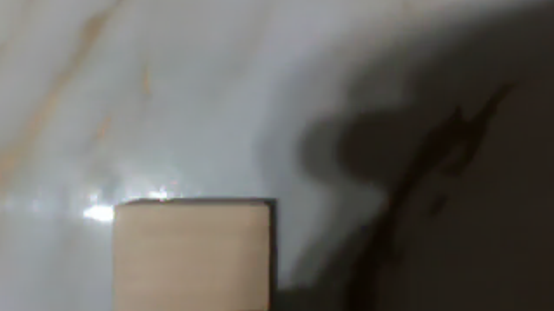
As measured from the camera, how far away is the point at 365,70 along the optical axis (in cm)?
30.2

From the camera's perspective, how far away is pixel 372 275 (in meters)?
0.298

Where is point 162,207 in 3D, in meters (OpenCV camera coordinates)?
(-0.036, 0.016, 0.245)

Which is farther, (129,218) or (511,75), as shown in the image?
(511,75)

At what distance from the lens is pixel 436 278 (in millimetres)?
300

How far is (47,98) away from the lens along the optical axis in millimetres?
291

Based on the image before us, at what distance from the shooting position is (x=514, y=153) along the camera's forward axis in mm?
305

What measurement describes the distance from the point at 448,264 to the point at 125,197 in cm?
12.3

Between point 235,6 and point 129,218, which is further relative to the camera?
point 235,6

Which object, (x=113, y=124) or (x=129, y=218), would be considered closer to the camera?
(x=129, y=218)

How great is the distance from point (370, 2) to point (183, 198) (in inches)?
3.97

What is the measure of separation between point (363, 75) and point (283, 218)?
6.1 centimetres

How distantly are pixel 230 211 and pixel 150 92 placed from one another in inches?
2.80

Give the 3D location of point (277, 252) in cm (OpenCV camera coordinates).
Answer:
(0.0, 3.7, 29.6)

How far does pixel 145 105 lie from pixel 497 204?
136 millimetres

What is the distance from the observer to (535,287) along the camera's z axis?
11.91 inches

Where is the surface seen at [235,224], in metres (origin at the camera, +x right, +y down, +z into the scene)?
(-0.013, 0.022, 0.247)

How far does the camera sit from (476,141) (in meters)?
0.304

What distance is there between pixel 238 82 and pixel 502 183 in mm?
104

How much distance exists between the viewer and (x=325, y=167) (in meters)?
0.299

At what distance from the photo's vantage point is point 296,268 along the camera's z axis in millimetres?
296
